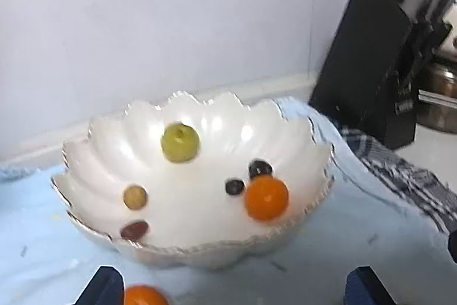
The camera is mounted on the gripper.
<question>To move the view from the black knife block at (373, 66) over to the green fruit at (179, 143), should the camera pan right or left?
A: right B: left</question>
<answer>B</answer>
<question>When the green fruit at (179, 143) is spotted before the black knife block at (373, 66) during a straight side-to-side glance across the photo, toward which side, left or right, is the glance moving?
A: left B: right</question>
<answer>B</answer>
